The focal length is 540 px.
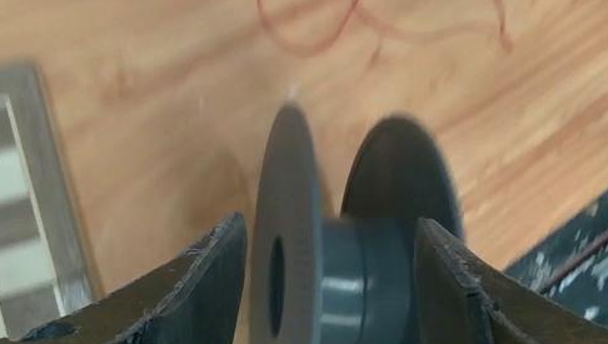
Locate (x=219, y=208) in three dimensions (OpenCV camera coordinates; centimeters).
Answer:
(-6.0, 2.6, 39.5)

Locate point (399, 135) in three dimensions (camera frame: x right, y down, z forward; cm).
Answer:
(5.3, -2.0, 29.8)

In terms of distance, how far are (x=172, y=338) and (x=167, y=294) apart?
0.014 m

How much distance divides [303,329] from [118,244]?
0.212 metres

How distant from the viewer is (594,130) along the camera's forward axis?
47.3 cm

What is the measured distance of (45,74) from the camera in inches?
15.02

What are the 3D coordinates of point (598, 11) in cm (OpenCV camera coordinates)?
(27.8, -15.1, 49.0)

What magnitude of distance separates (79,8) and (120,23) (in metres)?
0.029

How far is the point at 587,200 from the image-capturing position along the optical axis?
463mm

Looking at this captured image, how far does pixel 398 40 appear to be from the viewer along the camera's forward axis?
44.2 cm

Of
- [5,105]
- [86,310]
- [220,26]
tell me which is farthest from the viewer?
[220,26]

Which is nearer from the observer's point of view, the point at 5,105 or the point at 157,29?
the point at 5,105

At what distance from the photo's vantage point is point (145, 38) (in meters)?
0.399

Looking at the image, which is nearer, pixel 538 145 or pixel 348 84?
pixel 348 84

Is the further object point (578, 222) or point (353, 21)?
point (578, 222)

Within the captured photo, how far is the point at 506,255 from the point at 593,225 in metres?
0.102

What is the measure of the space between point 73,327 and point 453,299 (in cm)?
6.1

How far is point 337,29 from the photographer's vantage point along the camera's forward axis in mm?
432

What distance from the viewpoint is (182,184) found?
15.42 inches

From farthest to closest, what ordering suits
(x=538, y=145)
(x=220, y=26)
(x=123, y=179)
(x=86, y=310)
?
1. (x=538, y=145)
2. (x=220, y=26)
3. (x=123, y=179)
4. (x=86, y=310)

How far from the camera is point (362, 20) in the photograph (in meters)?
0.437

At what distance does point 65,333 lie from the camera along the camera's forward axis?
0.225ft

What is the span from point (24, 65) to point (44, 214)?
3.83 inches
